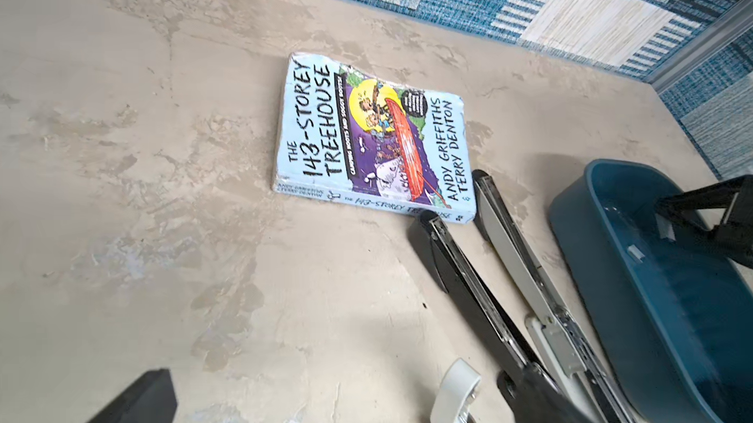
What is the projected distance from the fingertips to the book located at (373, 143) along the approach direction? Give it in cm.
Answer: 26.1 cm.
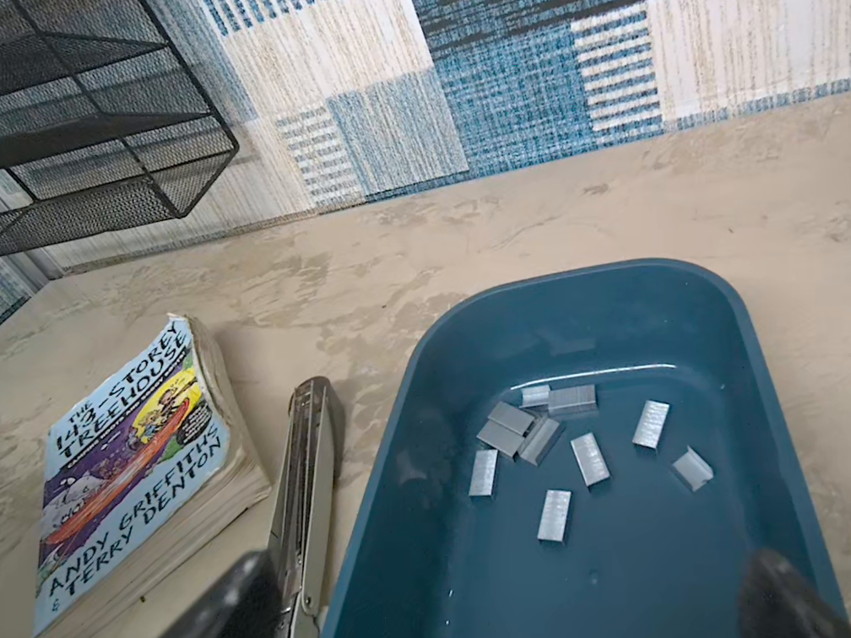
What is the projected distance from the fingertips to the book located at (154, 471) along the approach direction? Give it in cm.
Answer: 20.1 cm.
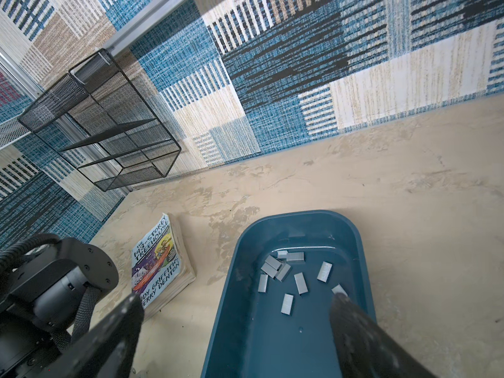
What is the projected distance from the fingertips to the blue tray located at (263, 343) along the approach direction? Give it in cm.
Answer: 9.5 cm.
